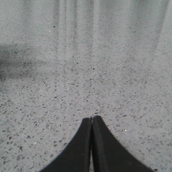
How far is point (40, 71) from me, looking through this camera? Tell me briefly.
The estimated depth of point (40, 71) from the camera is 233 millimeters.
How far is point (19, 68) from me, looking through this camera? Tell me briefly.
The estimated depth of point (19, 68) from the camera is 239 millimeters.
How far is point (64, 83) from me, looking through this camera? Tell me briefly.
The estimated depth of point (64, 83) from the camera is 212 millimeters.
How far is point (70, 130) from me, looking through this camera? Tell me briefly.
The estimated depth of point (70, 130) from the camera is 157 millimeters.
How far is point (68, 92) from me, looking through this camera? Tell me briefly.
The estimated depth of point (68, 92) from the camera is 198 millimeters.
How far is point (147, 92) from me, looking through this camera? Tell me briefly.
The estimated depth of point (147, 92) from the camera is 199 millimeters.
